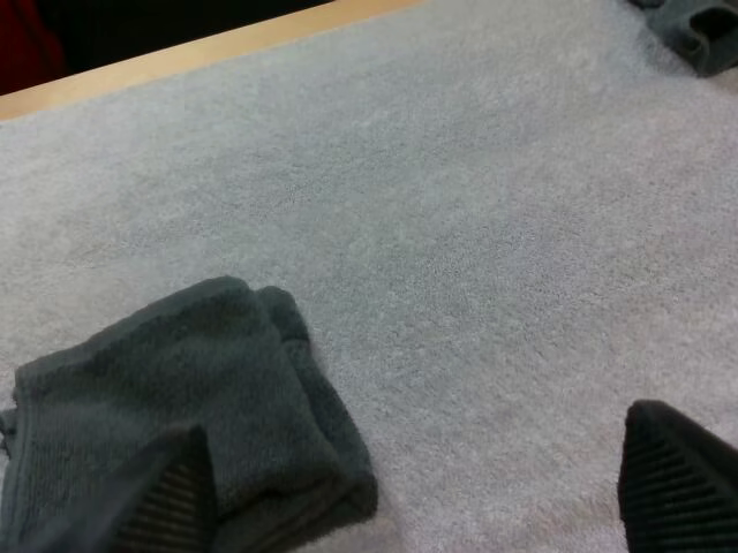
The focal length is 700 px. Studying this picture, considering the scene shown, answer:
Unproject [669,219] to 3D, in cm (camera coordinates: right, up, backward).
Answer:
(18.1, 4.4, -44.7)

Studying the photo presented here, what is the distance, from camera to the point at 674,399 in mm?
364

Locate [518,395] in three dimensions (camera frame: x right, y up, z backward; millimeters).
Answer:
(73, -57, -378)

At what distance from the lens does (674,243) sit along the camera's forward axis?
43.3 centimetres

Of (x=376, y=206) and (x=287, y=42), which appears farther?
(x=287, y=42)

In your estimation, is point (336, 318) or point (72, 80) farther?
point (72, 80)

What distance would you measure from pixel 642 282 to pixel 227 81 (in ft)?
1.336

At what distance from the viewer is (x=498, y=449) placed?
0.360 meters

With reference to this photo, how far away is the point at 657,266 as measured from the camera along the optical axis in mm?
423

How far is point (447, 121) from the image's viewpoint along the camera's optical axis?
1.801 ft

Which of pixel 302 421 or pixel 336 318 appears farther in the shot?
pixel 336 318

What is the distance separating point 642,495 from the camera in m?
0.094

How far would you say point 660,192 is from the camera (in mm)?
464

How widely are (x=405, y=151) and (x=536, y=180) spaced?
103 millimetres

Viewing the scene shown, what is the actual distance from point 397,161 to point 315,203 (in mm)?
71

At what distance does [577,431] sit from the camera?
36.0 cm

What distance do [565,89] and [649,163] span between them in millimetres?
107

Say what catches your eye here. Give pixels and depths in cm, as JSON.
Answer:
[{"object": "folded towel", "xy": [174, 393], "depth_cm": 33.9}, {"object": "crumpled towel", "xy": [692, 30], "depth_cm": 50.9}]
